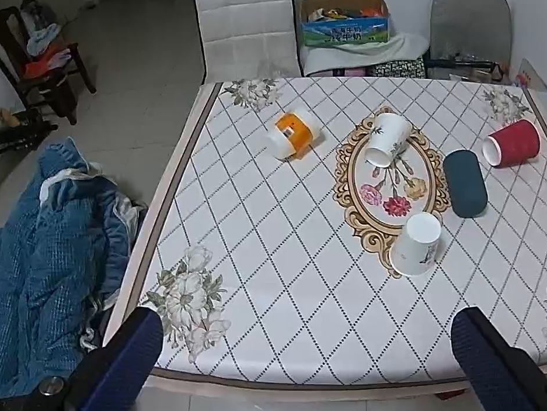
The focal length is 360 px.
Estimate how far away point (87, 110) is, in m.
2.095
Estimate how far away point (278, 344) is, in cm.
47.7
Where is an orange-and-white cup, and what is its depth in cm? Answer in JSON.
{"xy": [297, 128], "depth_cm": 64.8}
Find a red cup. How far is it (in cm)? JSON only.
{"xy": [514, 144], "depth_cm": 60.8}
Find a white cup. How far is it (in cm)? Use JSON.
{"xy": [414, 249], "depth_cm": 48.2}
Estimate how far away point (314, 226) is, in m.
0.595
